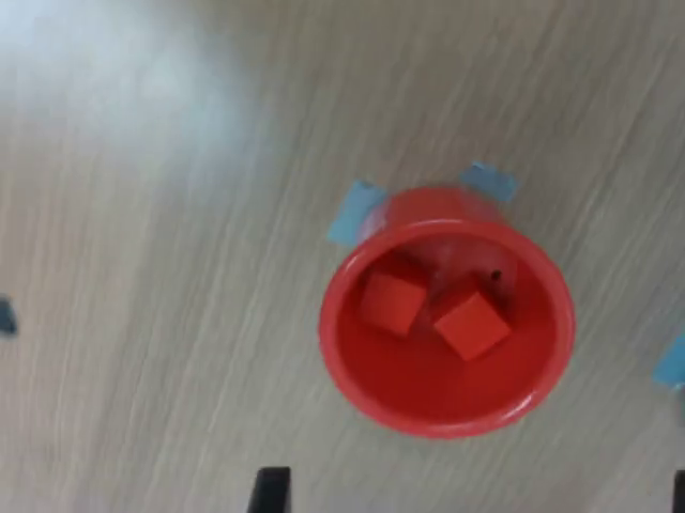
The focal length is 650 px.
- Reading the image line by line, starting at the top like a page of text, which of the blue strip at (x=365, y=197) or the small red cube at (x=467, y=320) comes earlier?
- the blue strip
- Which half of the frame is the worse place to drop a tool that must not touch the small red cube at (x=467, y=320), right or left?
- right
